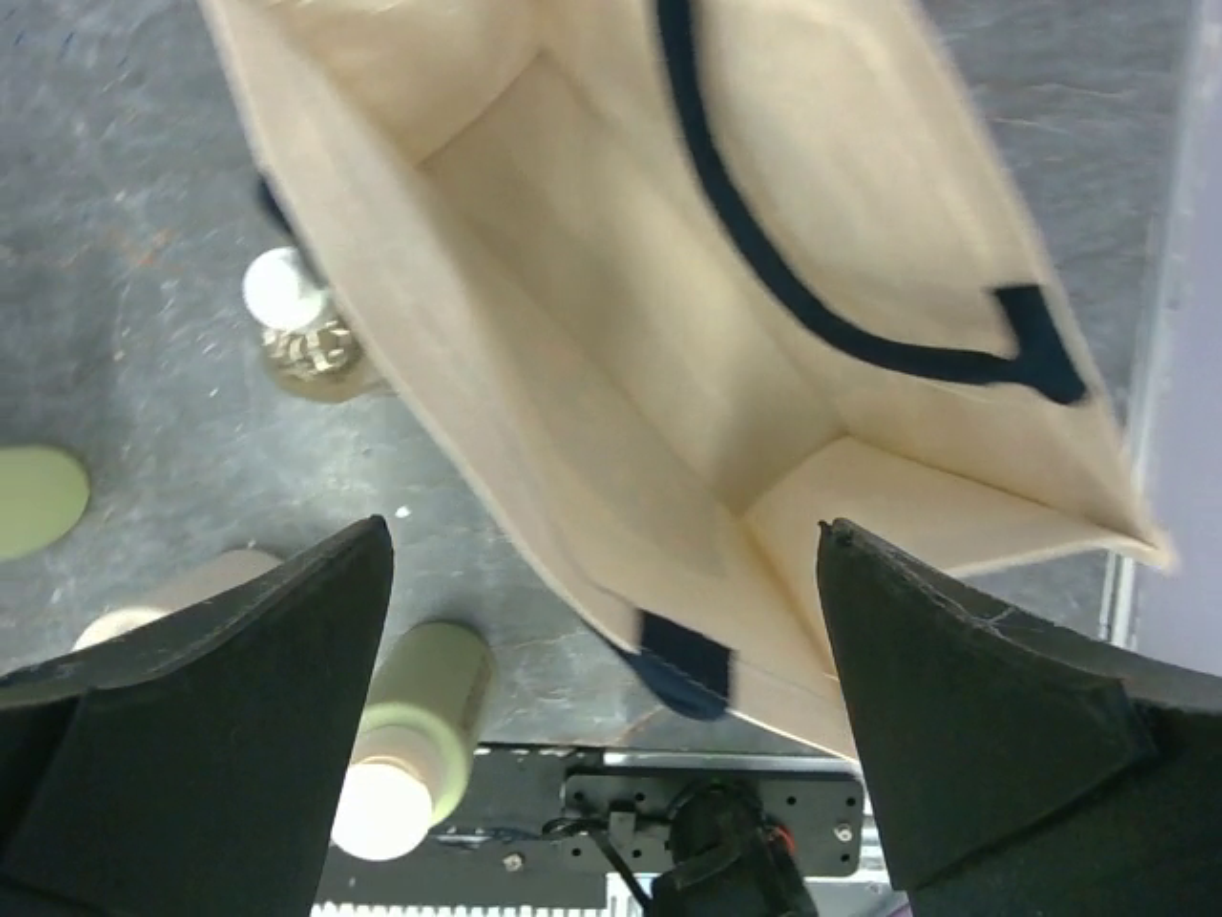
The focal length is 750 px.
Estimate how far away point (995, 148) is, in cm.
45.4
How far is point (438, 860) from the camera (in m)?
0.49
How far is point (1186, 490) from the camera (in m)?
0.48
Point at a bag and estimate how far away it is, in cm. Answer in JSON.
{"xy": [697, 268], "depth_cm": 45.6}
